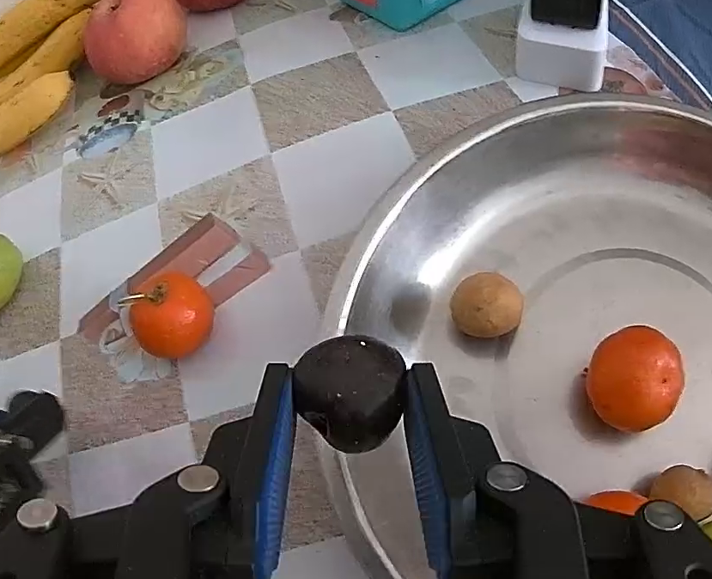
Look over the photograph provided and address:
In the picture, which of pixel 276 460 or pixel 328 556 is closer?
pixel 276 460

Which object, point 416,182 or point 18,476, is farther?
point 416,182

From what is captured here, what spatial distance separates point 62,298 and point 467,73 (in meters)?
0.252

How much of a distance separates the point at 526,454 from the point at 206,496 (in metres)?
0.137

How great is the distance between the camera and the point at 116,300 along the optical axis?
0.243 meters

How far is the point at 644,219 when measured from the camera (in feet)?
0.680

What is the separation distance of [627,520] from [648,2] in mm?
337

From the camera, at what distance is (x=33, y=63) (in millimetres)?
314

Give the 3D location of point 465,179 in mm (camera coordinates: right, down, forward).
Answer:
(45, -44, 208)

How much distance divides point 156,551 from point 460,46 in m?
0.294

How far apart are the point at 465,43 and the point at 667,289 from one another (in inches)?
7.13

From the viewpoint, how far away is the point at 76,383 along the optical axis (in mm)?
226

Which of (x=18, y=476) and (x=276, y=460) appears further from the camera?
(x=18, y=476)

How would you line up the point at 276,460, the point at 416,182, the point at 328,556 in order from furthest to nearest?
the point at 416,182, the point at 328,556, the point at 276,460

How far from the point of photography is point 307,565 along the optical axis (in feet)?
0.574

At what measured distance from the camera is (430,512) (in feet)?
0.277

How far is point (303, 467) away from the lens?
0.631 ft

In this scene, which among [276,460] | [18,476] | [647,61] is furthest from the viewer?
[647,61]

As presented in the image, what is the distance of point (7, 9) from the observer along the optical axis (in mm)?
346

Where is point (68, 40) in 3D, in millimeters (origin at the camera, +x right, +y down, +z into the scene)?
(-213, -180, 316)

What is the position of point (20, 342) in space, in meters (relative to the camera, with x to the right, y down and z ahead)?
(-0.181, 0.032, 0.243)

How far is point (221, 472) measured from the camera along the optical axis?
3.33 inches
